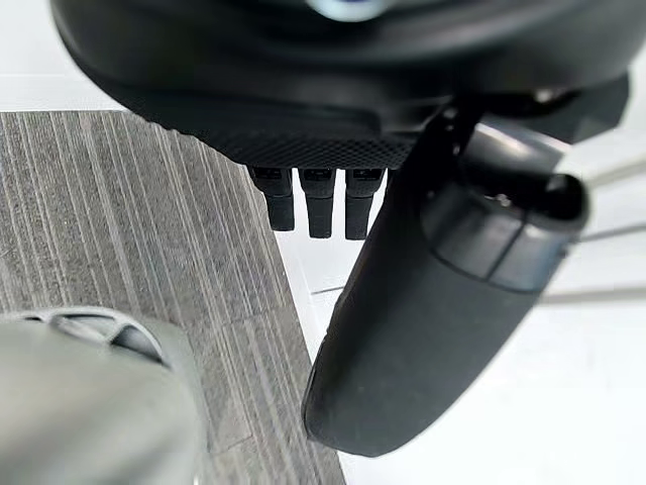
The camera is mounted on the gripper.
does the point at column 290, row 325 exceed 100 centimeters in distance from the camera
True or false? false
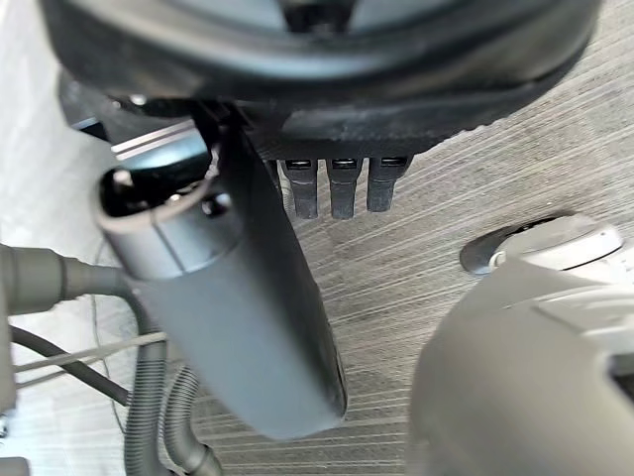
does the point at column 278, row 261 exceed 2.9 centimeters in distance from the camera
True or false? true
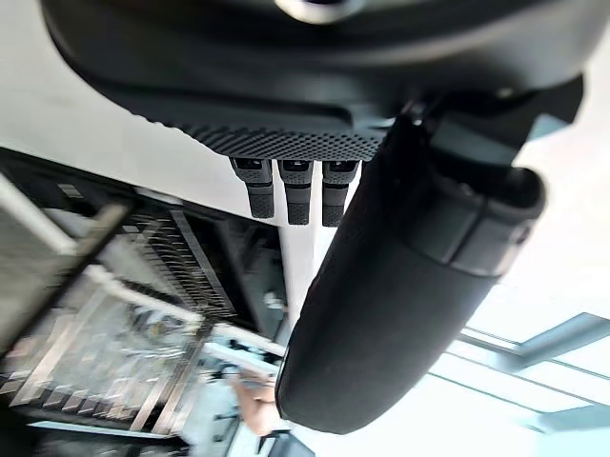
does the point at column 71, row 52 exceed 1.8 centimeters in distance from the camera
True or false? true
